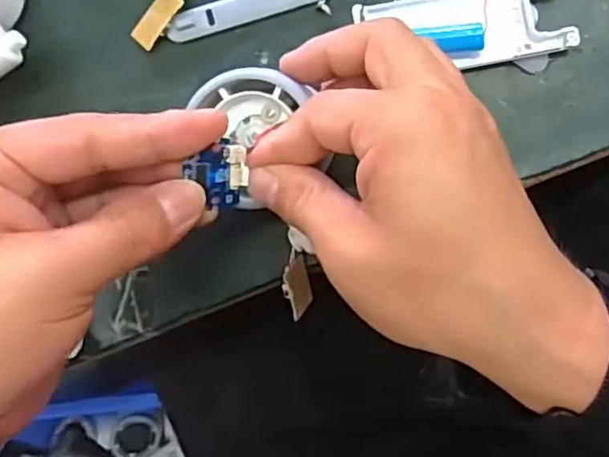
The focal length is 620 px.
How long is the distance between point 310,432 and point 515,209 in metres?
0.334

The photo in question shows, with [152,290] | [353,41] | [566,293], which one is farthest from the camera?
[152,290]

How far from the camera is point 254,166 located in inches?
9.97

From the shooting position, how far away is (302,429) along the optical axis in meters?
0.500

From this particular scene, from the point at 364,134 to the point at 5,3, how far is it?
0.217 m

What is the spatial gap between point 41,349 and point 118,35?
6.77 inches

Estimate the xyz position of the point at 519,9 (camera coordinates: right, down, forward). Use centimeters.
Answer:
(10.6, -10.8, 27.9)

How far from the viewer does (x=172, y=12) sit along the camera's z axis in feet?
1.037

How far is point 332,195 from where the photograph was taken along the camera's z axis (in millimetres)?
235

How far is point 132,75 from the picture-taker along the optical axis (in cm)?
32.9

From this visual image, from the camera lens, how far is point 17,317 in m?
0.216

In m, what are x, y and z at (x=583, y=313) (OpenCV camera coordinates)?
(0.098, 0.030, 0.208)

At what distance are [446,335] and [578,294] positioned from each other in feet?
0.163

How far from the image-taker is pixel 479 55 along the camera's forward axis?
285mm

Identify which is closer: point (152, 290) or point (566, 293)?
point (566, 293)

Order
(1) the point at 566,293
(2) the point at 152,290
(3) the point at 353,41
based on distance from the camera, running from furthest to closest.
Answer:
(2) the point at 152,290 > (3) the point at 353,41 > (1) the point at 566,293

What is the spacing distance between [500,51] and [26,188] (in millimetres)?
205

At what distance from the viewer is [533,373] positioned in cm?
20.4

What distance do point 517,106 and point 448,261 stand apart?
13.2cm

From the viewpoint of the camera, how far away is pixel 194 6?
316 millimetres

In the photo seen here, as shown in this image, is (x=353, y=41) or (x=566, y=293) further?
(x=353, y=41)

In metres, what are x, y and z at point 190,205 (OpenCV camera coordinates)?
(-0.040, -0.011, 0.252)
